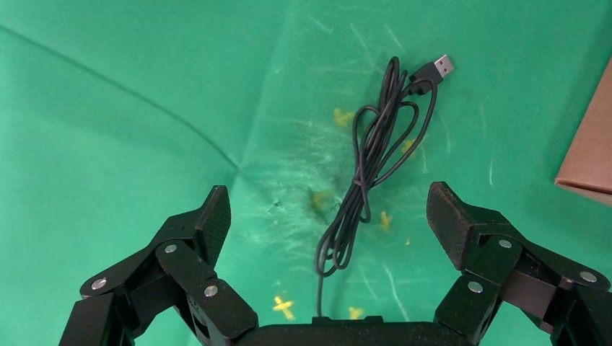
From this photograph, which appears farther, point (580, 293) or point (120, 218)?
point (120, 218)

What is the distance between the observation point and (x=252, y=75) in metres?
0.207

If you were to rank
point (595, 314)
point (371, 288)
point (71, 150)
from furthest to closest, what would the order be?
point (371, 288) > point (71, 150) > point (595, 314)

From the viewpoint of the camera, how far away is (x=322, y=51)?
8.27 inches

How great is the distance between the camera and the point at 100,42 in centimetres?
19.0

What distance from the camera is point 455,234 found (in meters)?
0.124

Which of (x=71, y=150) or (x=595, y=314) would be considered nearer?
(x=595, y=314)

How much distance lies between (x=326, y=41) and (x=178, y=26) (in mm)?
94

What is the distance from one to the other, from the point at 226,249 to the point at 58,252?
0.365 ft

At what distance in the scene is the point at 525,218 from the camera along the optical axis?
0.256 meters

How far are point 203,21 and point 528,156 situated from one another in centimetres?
25.8

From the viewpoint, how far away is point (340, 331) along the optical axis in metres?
0.068

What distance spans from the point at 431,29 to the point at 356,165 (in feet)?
0.353

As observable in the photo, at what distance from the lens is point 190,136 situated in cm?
20.8

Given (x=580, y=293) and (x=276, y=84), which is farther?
(x=276, y=84)

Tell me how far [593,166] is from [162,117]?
12.00 inches

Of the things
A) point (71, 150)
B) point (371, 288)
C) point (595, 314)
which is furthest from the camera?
point (371, 288)

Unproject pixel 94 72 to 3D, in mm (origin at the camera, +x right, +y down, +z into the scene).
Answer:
(-132, -65, 193)

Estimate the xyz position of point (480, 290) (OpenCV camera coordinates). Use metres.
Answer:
(0.044, 0.029, 0.080)

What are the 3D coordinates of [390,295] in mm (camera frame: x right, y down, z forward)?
(67, 96, 253)

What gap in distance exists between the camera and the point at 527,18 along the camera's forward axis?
0.225m

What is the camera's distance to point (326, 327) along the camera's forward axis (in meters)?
0.069

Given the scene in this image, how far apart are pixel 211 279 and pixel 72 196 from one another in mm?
176
